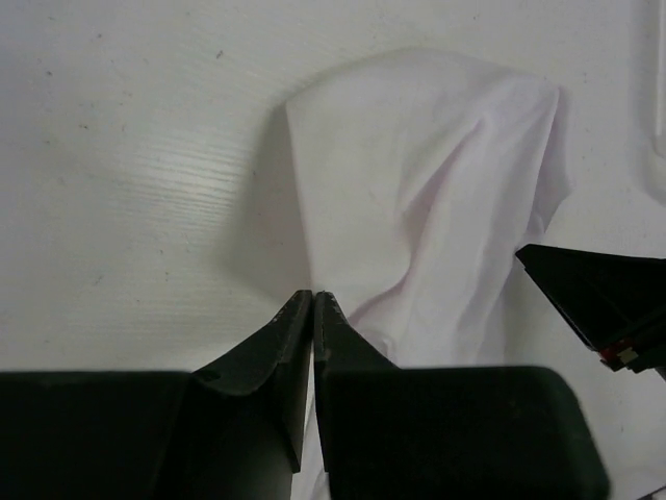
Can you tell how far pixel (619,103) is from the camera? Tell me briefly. From the viewpoint of this photo, pixel (619,103) is 0.450 meters away.
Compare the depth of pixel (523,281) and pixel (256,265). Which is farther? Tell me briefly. Between pixel (256,265) and pixel (523,281), the one that lies farther from the camera is pixel (523,281).
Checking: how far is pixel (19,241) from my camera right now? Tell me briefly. Seen from the camera, pixel (19,241) lies at a depth of 0.165 meters.
